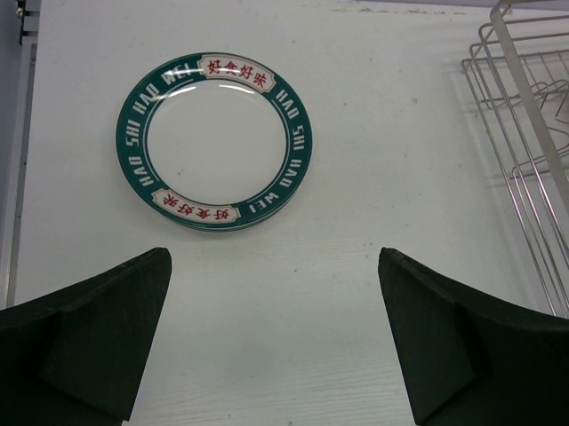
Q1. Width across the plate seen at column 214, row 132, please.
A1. Approximately 8.0 inches.

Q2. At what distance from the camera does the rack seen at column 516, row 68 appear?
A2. Approximately 13.9 inches.

